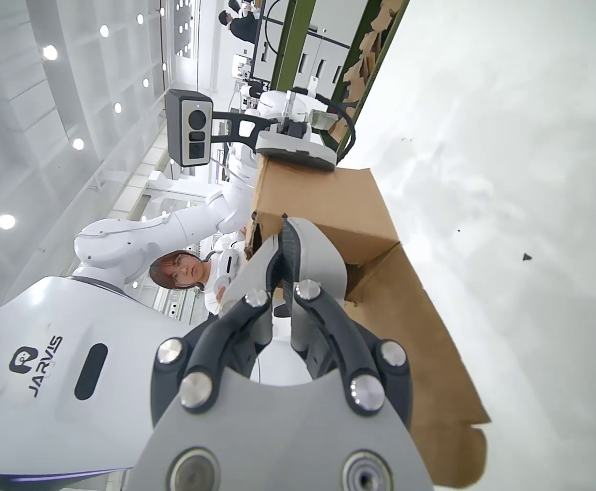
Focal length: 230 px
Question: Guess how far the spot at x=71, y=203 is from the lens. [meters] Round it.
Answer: ~3.64 meters

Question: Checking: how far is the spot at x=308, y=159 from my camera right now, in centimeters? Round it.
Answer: ~15 centimeters

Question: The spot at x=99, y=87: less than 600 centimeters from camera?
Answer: yes

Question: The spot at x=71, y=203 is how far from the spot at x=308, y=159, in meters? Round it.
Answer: ~5.34 meters

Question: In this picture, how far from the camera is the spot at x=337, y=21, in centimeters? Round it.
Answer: ~113 centimeters

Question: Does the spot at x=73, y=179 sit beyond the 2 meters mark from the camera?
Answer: yes

